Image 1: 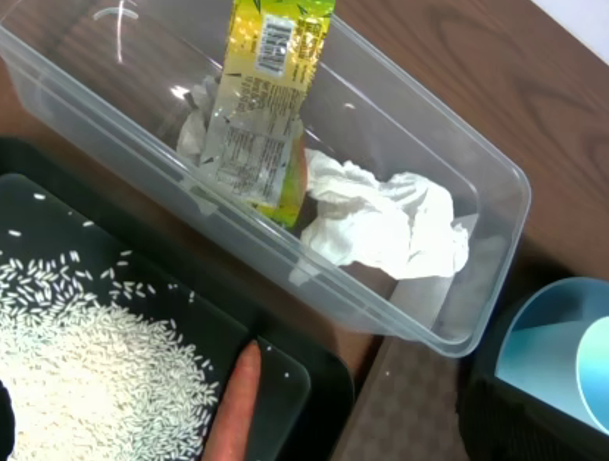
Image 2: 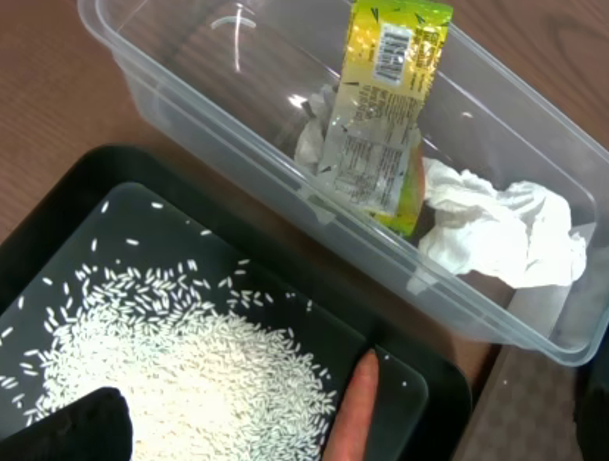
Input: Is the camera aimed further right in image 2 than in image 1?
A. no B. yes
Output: A
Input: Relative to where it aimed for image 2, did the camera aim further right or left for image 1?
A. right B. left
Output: A
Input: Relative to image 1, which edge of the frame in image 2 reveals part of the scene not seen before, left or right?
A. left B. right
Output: A
